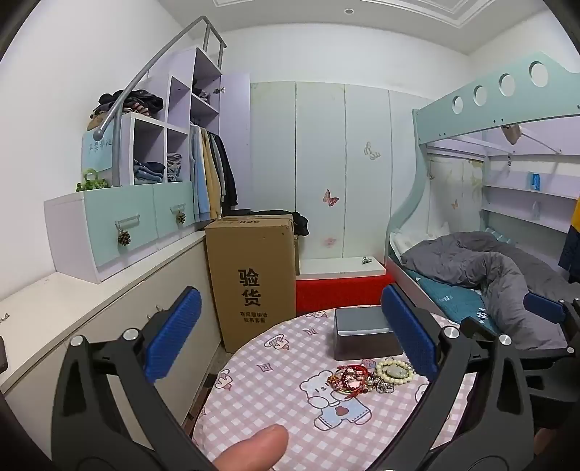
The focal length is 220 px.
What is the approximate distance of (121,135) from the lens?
62.2cm

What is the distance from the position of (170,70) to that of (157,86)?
360 millimetres

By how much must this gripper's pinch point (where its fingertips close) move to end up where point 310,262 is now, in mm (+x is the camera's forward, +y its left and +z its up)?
(1594, -145, -268)

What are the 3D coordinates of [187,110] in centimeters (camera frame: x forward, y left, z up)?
(106.5, 59.7, 65.1)

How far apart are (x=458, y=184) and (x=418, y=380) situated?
2.00 metres

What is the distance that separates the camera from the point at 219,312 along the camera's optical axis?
45.50 inches

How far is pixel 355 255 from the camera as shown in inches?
71.06

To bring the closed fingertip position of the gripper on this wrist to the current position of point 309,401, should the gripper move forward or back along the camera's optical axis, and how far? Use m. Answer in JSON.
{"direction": "forward", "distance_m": 0.139}

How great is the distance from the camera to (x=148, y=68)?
0.65 metres

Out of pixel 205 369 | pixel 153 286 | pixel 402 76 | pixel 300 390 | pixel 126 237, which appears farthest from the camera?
pixel 402 76

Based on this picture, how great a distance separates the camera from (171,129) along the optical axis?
0.92m

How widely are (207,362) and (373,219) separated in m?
1.57

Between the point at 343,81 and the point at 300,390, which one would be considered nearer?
the point at 300,390

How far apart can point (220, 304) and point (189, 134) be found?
0.97 m

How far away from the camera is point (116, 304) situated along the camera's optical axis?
0.46 meters

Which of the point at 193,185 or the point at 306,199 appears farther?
the point at 306,199

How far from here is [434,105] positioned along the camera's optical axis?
3.957 feet

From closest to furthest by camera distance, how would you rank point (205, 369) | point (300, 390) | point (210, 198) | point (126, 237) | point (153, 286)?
point (300, 390), point (126, 237), point (153, 286), point (205, 369), point (210, 198)

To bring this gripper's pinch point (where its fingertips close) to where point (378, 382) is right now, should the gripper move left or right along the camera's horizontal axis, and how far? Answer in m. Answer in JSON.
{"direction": "right", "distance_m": 0.148}

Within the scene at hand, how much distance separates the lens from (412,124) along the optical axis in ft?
5.16

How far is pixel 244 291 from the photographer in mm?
1122

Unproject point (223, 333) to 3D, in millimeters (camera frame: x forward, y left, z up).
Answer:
(1184, 409, -655)

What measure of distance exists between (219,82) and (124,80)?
0.81m

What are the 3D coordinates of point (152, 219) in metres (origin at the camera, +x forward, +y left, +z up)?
(0.799, 0.576, 0.017)

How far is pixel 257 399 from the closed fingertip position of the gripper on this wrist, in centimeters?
28.9

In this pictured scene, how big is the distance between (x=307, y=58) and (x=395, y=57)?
821mm

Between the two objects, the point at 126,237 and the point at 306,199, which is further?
the point at 306,199
